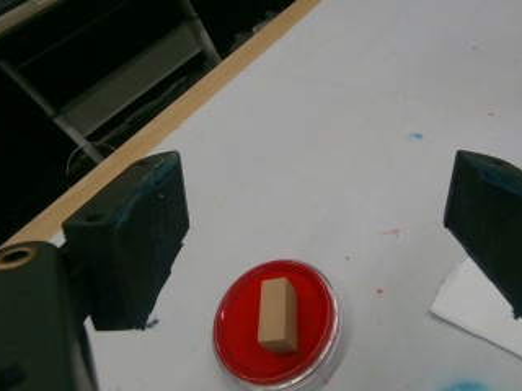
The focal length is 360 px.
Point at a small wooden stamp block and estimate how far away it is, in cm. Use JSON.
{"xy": [278, 313], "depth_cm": 18.7}
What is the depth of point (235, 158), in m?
0.348
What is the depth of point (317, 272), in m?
0.222
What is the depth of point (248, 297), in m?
0.228
